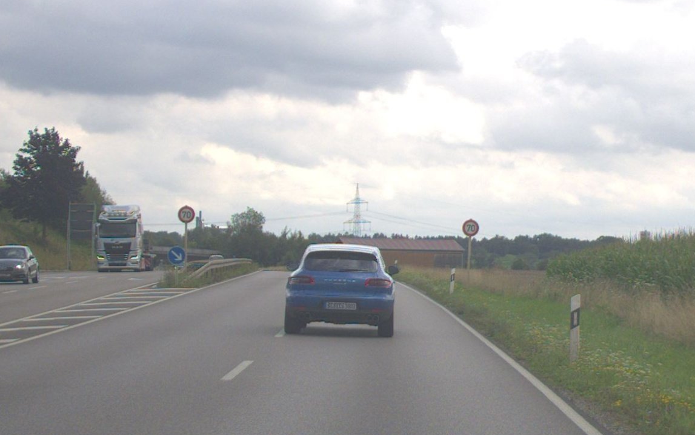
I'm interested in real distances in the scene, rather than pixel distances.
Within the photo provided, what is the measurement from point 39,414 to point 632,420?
219 inches

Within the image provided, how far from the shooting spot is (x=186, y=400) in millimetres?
20501

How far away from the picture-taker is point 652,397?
21.7 meters

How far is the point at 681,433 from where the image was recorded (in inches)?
693

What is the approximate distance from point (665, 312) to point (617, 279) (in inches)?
590

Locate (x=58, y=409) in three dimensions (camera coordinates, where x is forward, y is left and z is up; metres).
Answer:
(19.40, 2.69, -1.78)

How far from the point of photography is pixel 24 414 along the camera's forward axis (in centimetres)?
1869

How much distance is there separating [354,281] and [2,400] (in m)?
15.0

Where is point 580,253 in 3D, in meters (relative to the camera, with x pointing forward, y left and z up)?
(72.53, -8.17, -1.27)

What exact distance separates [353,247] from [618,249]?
28.3 meters

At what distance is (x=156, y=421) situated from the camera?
18.0 m

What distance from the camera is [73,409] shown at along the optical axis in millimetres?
19399

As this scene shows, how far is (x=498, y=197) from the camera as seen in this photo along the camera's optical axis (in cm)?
7538

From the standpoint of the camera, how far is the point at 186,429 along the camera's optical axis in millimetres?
17310

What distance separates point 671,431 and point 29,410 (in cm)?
594

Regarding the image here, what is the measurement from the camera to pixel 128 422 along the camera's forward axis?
17940 millimetres

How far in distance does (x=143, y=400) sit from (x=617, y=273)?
141 feet

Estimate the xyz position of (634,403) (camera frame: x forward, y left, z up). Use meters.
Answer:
(20.96, -2.91, -1.87)
